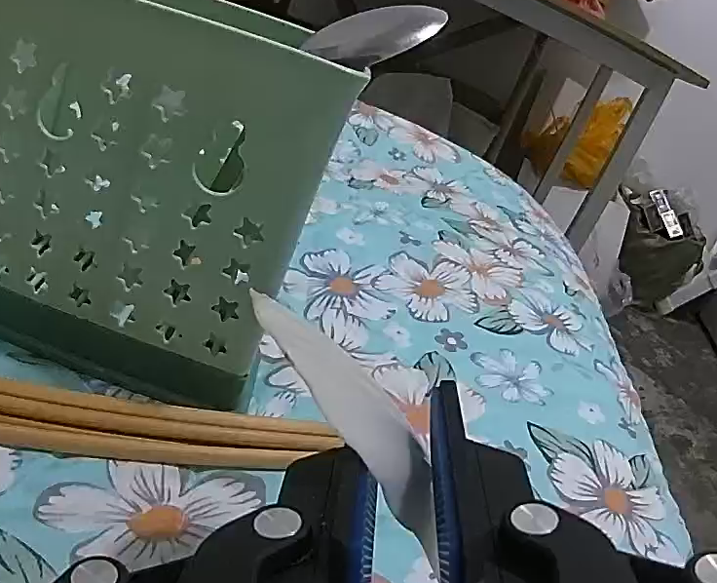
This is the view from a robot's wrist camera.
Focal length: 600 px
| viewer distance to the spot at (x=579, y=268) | 532 mm |
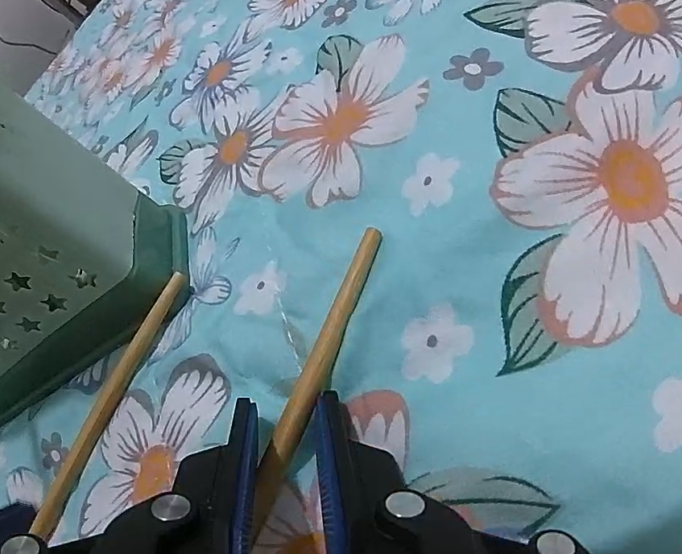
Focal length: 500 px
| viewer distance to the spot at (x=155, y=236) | 177 mm |
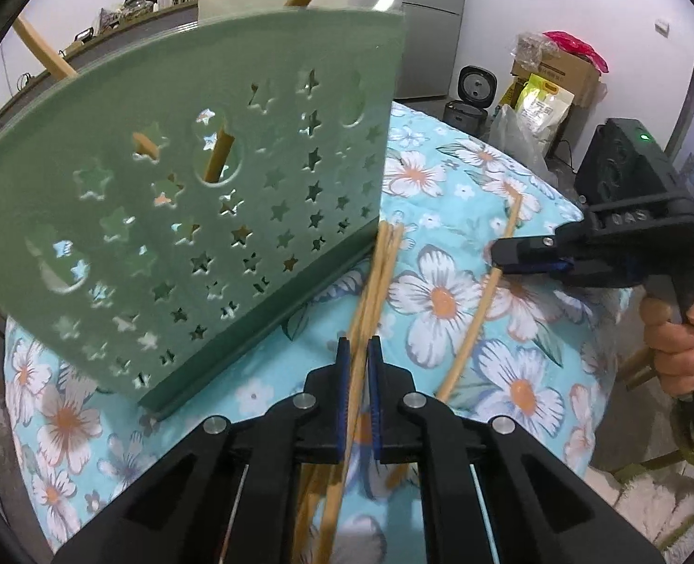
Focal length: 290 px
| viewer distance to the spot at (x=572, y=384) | 127 mm |
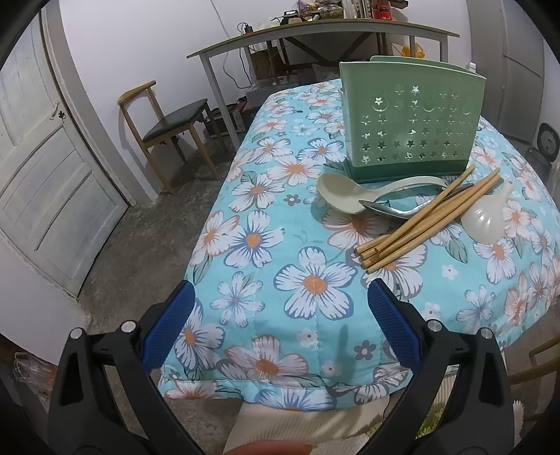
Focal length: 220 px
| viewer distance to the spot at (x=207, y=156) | 1093 mm |
